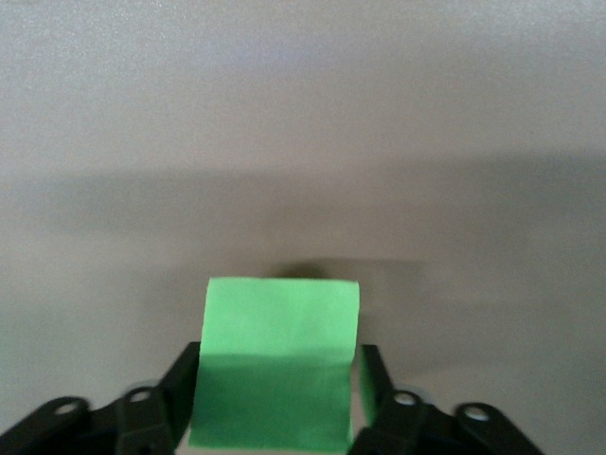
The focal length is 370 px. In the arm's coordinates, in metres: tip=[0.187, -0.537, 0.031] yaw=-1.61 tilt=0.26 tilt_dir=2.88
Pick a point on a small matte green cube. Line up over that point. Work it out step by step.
Small matte green cube: pixel (275, 374)
Spot straight below the gripper: (282, 370)
Offset right in the image ≈ 0.001 m
Offset up in the image ≈ 0.021 m
Image right, in the arm's axes = (cos(yaw), sin(yaw)) = (cos(-1.61), sin(-1.61)) = (-0.039, -0.999)
Image up, in the arm's axes = (-sin(yaw), cos(yaw)) = (0.999, -0.039)
Move = offset right × image right + offset up × image up = 0.001 × (-0.039, -0.999) + 0.021 × (0.999, -0.039) = (0.021, -0.002) m
Goal = tip + move = (0.187, -0.537) + (0.021, -0.002) = (0.208, -0.539) m
Length of the move = √(0.021² + (-0.002)²) = 0.021 m
Lined up already (within 0.02 m)? 0.021 ≥ 0.02, so no
